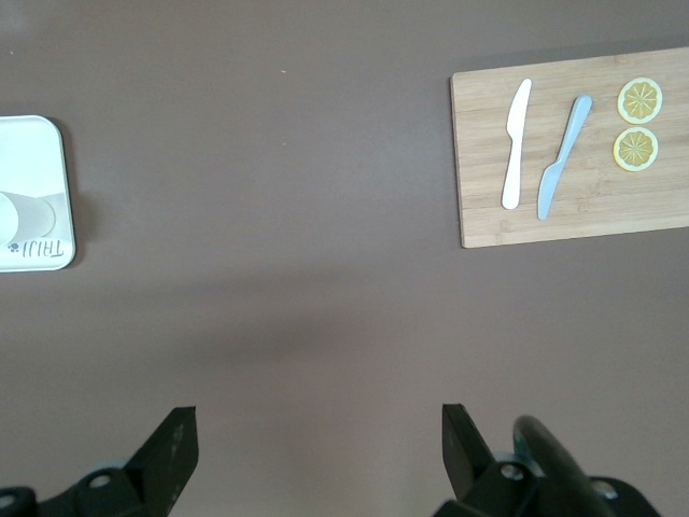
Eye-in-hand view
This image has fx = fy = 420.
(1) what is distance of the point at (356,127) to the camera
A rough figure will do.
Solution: 23 inches
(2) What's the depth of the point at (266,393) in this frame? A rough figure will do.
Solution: 25 inches
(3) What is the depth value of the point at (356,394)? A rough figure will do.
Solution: 25 inches
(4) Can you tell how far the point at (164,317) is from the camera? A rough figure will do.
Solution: 25 inches
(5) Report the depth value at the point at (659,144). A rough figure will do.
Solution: 22 inches
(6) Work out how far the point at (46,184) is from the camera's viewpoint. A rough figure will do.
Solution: 24 inches
